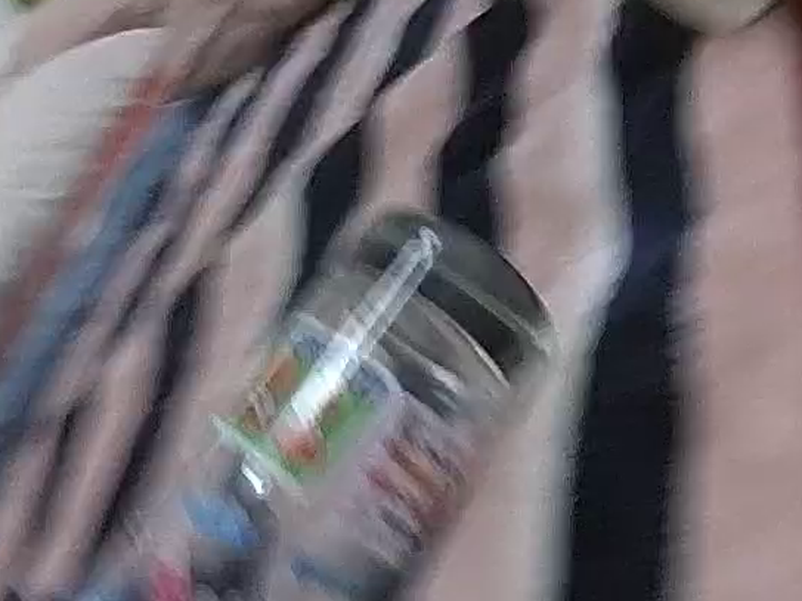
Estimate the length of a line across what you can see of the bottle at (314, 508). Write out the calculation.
True span ≈ 5.8 cm
Edges: (211, 427), (401, 576)
Apparent span = √((401 − 211)² + (576 − 427)²) = 241 px
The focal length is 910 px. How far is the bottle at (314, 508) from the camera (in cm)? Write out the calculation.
Distance = focal length × true span ÷ apparent span = 910 × 5.8 ÷ 241 = 21.9 cm
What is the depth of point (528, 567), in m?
0.187
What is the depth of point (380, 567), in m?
0.217
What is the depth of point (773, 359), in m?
0.161
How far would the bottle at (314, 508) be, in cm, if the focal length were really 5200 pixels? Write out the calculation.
Distance = focal length × true span ÷ apparent span = 5200 × 5.8 ÷ 241 = 125.1 cm
